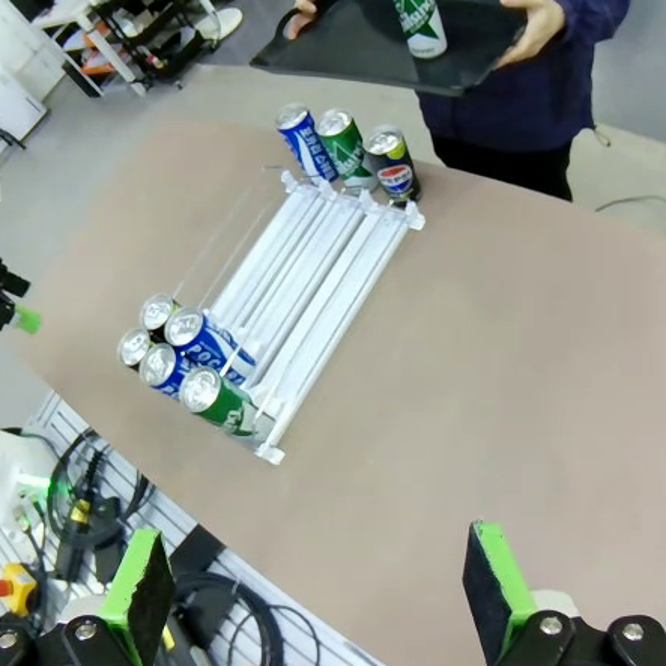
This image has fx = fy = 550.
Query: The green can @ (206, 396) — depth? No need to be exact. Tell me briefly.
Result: About 56 cm from the camera.
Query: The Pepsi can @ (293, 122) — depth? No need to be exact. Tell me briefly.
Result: About 71 cm from the camera.
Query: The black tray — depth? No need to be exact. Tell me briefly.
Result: About 65 cm from the camera.
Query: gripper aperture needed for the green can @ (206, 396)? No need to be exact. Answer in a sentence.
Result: I'd say 5 cm.
